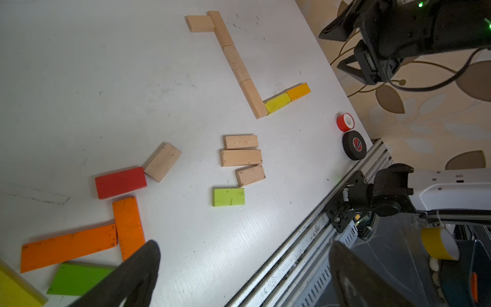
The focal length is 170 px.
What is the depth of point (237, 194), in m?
0.322
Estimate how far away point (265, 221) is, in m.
0.350
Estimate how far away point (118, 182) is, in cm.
25.0
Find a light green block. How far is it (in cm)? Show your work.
Pixel: (228, 197)
Opposite edges: (212, 197), (244, 197)
Span in the image = 244 - 212 = 32 px
Real span ≈ 6.1 cm
Distance = focal length * real span / span in the image = 170 * 6.1 / 32 = 32.4 cm
